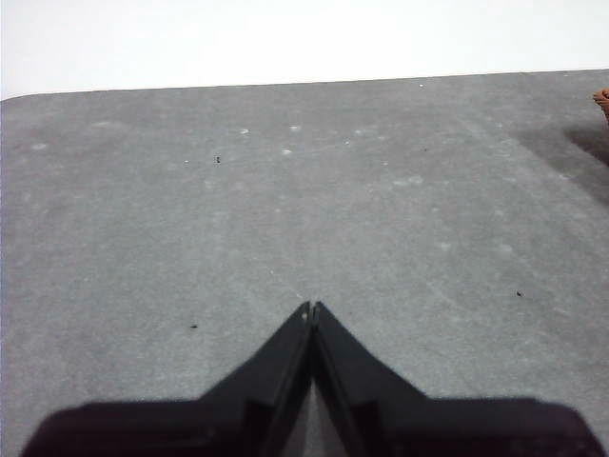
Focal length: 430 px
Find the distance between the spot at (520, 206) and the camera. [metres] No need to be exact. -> 0.39 metres.
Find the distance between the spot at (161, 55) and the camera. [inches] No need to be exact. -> 25 inches.
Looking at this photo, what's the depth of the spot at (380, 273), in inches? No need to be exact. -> 12 inches.
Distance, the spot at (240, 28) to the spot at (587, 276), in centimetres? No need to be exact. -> 55 centimetres.
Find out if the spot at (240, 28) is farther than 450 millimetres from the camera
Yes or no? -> Yes.
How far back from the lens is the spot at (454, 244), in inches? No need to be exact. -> 13 inches.
